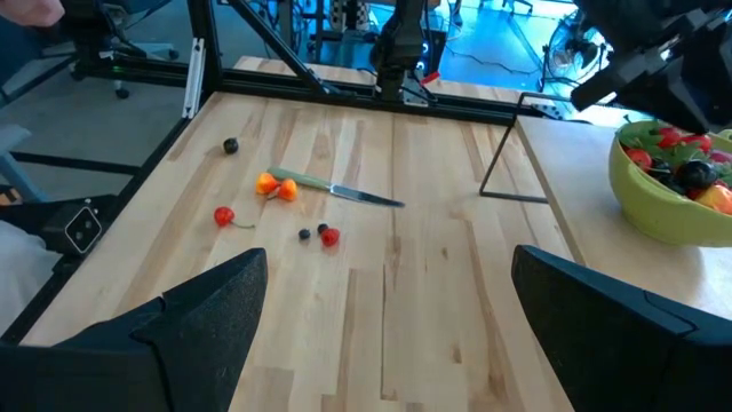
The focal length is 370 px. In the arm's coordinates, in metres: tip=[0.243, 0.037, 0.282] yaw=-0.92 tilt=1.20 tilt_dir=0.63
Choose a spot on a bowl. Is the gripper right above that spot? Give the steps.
Bowl: pixel (677, 221)
Spot straight below the gripper: below the image
Error right in the image ~ 0.252 m
Error up in the image ~ 0.146 m
Image right, in the arm's axes = (cos(yaw), sin(yaw)) = (cos(-0.92), sin(-0.92)) = (0.606, -0.796)
Image up, in the arm's axes = (-sin(yaw), cos(yaw)) = (0.796, 0.606)
Move = error right * image right + error up * image up = 0.252 * (0.606, -0.796) + 0.146 * (0.796, 0.606) = (0.269, -0.112) m
New position = tip + move = (0.243, 0.037) + (0.269, -0.112) = (0.512, -0.075) m
Length of the move = sqrt(0.269**2 + (-0.112)**2) = 0.291 m
Lined up (within 0.02 m)? 0.291 >= 0.02, so no
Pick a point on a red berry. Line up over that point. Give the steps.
Red berry: pixel (332, 234)
Spot straight below the gripper: below the image
Error right in the image ~ -0.038 m
Error up in the image ~ 0.274 m
Image right, in the arm's axes = (cos(yaw), sin(yaw)) = (cos(-0.92), sin(-0.92)) = (0.606, -0.796)
Image up, in the arm's axes = (-sin(yaw), cos(yaw)) = (0.796, 0.606)
Move = error right * image right + error up * image up = -0.038 * (0.606, -0.796) + 0.274 * (0.796, 0.606) = (0.195, 0.196) m
New position = tip + move = (0.243, 0.037) + (0.195, 0.196) = (0.438, 0.233) m
Length of the move = sqrt(0.195**2 + 0.196**2) = 0.276 m
Lined up before the move (within 0.02 m)? 0.276 >= 0.02, so no
